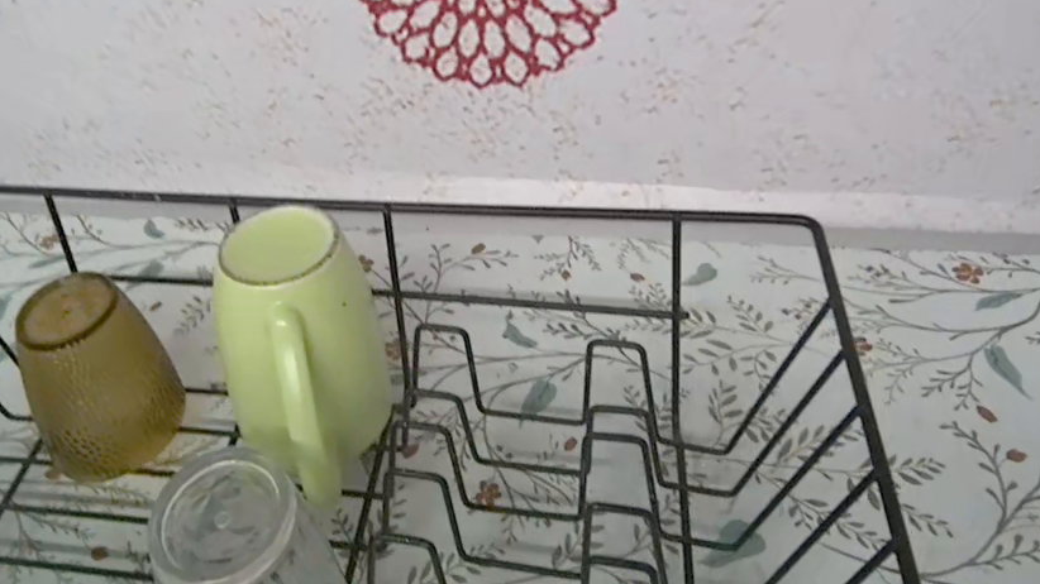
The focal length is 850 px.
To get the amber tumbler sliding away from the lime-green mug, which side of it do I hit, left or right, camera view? right
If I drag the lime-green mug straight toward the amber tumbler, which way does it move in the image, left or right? left
